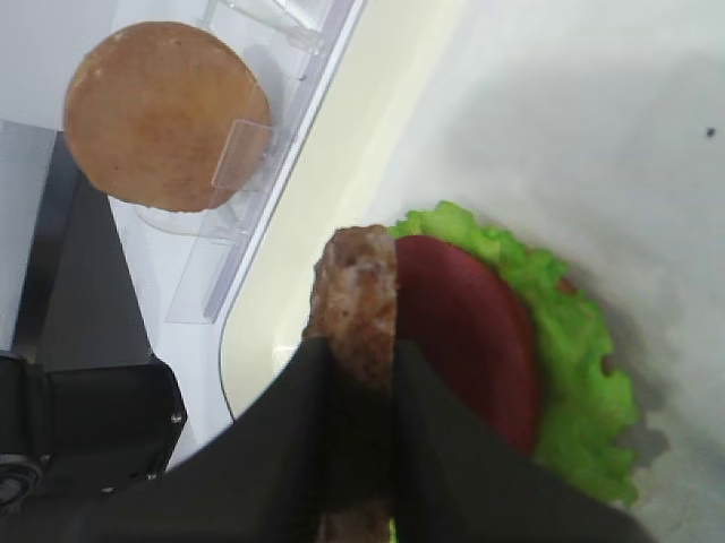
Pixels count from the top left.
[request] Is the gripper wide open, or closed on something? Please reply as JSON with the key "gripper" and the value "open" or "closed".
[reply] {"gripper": "closed"}
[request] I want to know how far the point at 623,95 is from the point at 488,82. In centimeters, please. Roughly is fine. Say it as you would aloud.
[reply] five centimetres
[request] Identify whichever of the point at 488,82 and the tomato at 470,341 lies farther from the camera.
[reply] the point at 488,82
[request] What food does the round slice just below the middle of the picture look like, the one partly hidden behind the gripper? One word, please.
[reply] Tomato
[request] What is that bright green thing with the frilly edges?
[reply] It looks like a leaf of lettuce.
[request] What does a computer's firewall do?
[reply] Filters network traffic to block unwanted connections
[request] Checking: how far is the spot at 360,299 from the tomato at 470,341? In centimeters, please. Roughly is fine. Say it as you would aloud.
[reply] four centimetres
